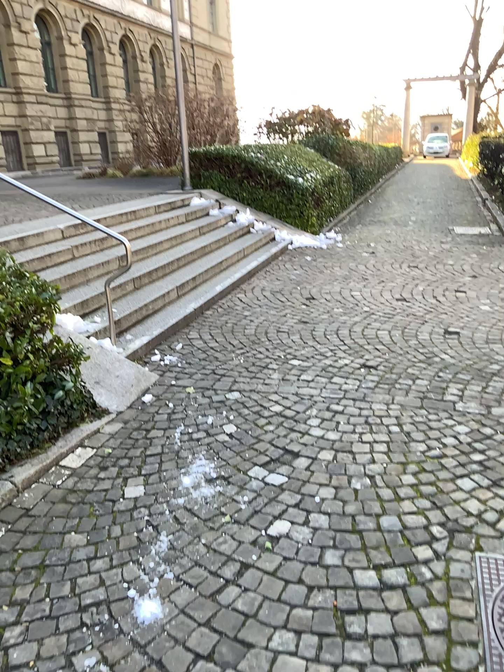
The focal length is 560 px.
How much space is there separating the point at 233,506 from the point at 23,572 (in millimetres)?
933

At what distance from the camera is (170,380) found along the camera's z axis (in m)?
4.16

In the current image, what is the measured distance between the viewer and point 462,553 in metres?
2.26

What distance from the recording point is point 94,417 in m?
3.57

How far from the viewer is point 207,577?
2.20 metres

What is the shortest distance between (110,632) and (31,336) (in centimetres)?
172

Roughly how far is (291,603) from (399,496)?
2.79 ft

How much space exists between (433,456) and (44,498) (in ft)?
6.64

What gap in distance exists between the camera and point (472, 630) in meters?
1.91

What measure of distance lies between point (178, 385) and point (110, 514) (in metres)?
1.52

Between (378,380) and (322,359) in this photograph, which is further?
(322,359)

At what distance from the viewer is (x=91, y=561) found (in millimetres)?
2326

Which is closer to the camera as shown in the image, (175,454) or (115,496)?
(115,496)

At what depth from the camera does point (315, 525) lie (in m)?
2.47

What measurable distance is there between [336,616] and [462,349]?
3.03m

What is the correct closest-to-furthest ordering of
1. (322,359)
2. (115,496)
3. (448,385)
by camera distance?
(115,496) < (448,385) < (322,359)

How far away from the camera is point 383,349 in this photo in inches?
180

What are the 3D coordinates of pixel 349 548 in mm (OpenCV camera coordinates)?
(409, 917, 2316)

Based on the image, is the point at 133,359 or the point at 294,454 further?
the point at 133,359

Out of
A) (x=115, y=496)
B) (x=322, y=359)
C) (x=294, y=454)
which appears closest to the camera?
(x=115, y=496)

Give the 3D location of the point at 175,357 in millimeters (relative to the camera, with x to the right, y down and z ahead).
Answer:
(-618, 234, 4578)

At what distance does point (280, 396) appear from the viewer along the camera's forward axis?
381 cm

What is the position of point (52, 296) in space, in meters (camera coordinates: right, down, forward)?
(-1.19, -0.19, 3.32)
